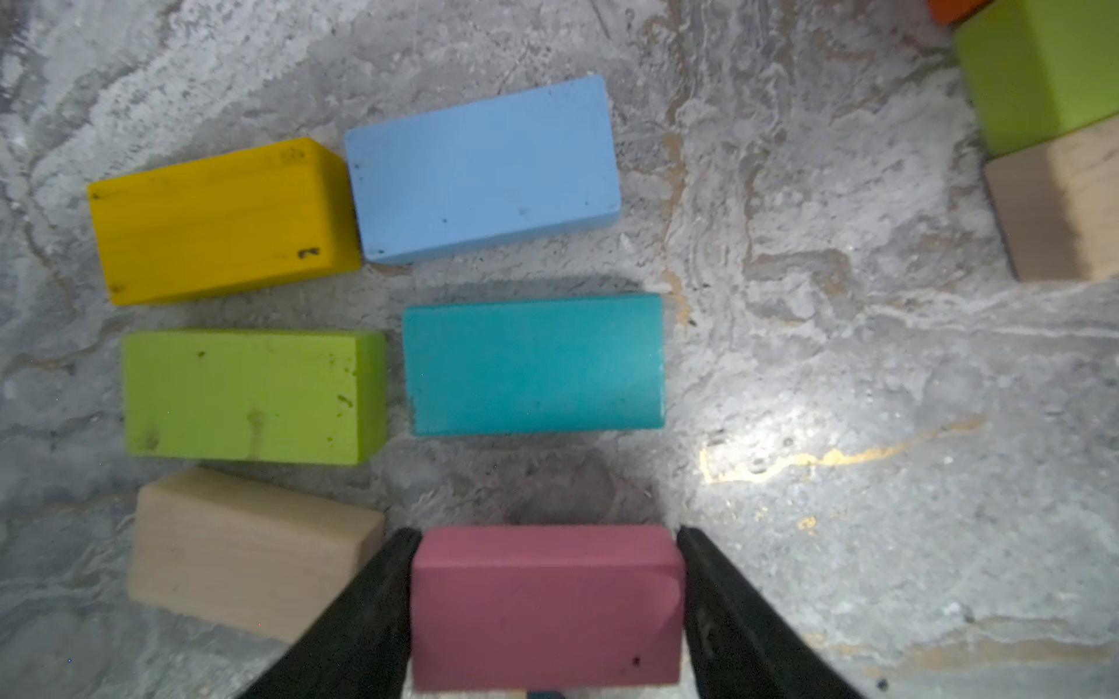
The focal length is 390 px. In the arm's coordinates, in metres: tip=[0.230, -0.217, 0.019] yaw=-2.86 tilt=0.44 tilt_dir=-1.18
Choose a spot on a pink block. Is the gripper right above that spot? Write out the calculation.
Pink block: at (553, 595)
Spot straight below the gripper: (551, 551)
Offset right in the picture ≈ 0.002 m
Offset up in the picture ≈ 0.000 m
Picture right, in the arm's axes = (cos(yaw), sin(yaw)) = (cos(-2.86), sin(-2.86)) = (-0.961, -0.278)
Picture up, in the arm's axes = (-sin(yaw), cos(yaw)) = (0.278, -0.961)
Move = offset right · picture right + offset up · picture up = 0.002 · (-0.961, -0.278) + 0.000 · (0.278, -0.961) = (-0.002, -0.001) m
New position = tip + move = (0.230, -0.217) + (-0.002, -0.001) = (0.228, -0.218) m
Length of the move = √((-0.002)² + (-0.001)²) = 0.002 m
Lined up (within 0.02 m)? 0.002 < 0.02, so yes
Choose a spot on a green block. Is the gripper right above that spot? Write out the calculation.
Green block: at (227, 394)
Spot straight below the gripper: (551, 551)
Offset right in the picture ≈ -0.079 m
Offset up in the picture ≈ 0.036 m
Picture right, in the arm's axes = (cos(yaw), sin(yaw)) = (cos(-2.86), sin(-2.86)) = (-0.961, -0.278)
Picture up, in the arm's axes = (-sin(yaw), cos(yaw)) = (0.278, -0.961)
Move = offset right · picture right + offset up · picture up = -0.079 · (-0.961, -0.278) + 0.036 · (0.278, -0.961) = (0.086, -0.013) m
New position = tip + move = (0.230, -0.217) + (0.086, -0.013) = (0.316, -0.230) m
Length of the move = √(0.086² + (-0.013)²) = 0.087 m
Lined up (within 0.02 m)? 0.087 ≥ 0.02, so no
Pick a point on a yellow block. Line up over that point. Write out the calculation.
Yellow block: at (239, 222)
Spot straight below the gripper: (551, 551)
Offset right in the picture ≈ -0.073 m
Offset up in the picture ≈ 0.075 m
Picture right, in the arm's axes = (cos(yaw), sin(yaw)) = (cos(-2.86), sin(-2.86)) = (-0.961, -0.278)
Picture up, in the arm's axes = (-sin(yaw), cos(yaw)) = (0.278, -0.961)
Move = offset right · picture right + offset up · picture up = -0.073 · (-0.961, -0.278) + 0.075 · (0.278, -0.961) = (0.091, -0.052) m
New position = tip + move = (0.230, -0.217) + (0.091, -0.052) = (0.321, -0.269) m
Length of the move = √(0.091² + (-0.052)²) = 0.105 m
Lined up before the move (within 0.02 m)? 0.105 ≥ 0.02, so no
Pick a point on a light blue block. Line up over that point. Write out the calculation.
Light blue block: at (499, 170)
Spot straight below the gripper: (551, 551)
Offset right in the picture ≈ -0.010 m
Offset up in the picture ≈ 0.084 m
Picture right, in the arm's axes = (cos(yaw), sin(yaw)) = (cos(-2.86), sin(-2.86)) = (-0.961, -0.278)
Picture up, in the arm's axes = (-sin(yaw), cos(yaw)) = (0.278, -0.961)
Move = offset right · picture right + offset up · picture up = -0.010 · (-0.961, -0.278) + 0.084 · (0.278, -0.961) = (0.033, -0.078) m
New position = tip + move = (0.230, -0.217) + (0.033, -0.078) = (0.263, -0.295) m
Length of the move = √(0.033² + (-0.078)²) = 0.085 m
Lined up before the move (within 0.02 m)? 0.085 ≥ 0.02, so no
